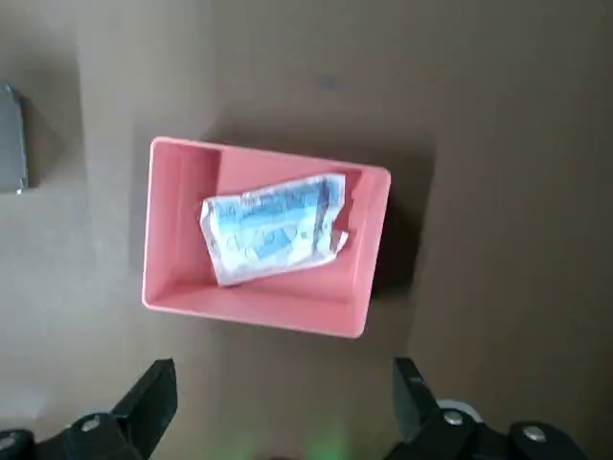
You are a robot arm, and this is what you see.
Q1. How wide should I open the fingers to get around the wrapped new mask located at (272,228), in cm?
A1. 13.8 cm.

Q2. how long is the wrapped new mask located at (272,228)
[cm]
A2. 21.3 cm.

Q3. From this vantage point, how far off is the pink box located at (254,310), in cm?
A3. 55.9 cm.

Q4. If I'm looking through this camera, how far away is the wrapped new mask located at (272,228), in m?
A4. 0.578 m.

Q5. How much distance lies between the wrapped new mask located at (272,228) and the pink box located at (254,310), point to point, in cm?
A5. 12.8 cm.

